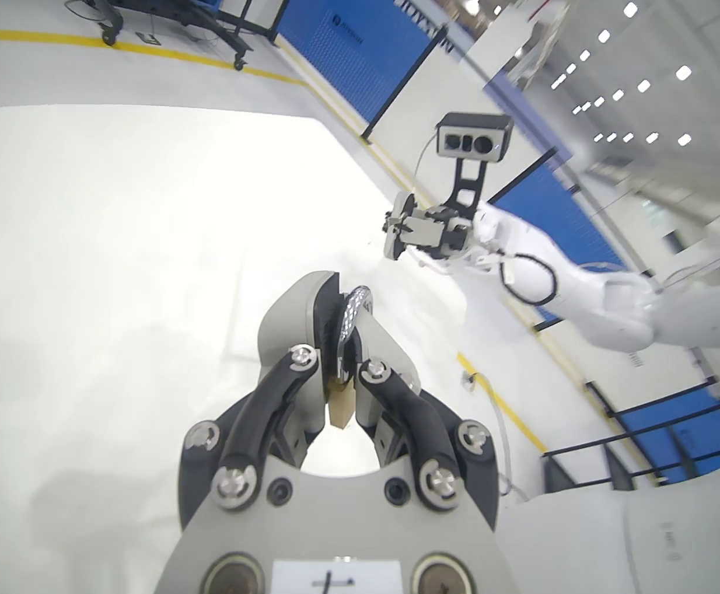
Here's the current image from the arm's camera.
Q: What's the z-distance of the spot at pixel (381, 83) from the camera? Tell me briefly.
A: Approximately 277.4 cm.
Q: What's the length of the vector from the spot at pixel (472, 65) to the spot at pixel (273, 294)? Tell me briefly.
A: roughly 318.5 cm
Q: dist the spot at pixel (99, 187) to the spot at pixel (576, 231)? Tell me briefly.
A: Looks like 353.2 cm.
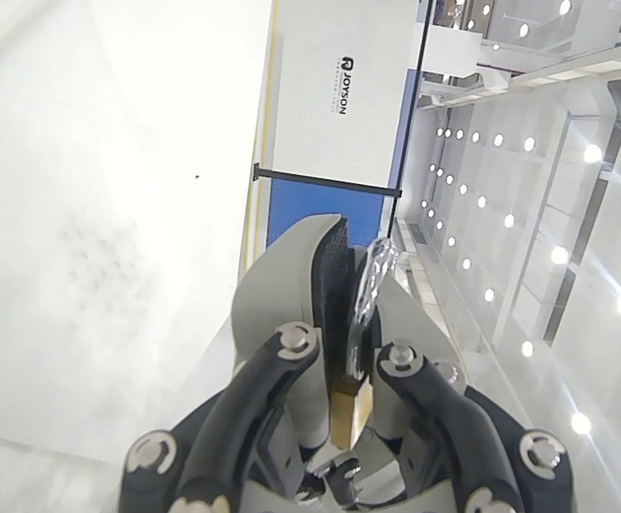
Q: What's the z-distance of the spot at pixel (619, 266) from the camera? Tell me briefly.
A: Approximately 814.1 cm.
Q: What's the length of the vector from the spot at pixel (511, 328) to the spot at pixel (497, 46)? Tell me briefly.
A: roughly 759.3 cm
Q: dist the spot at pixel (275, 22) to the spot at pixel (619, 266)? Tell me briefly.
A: Looks like 915.8 cm.
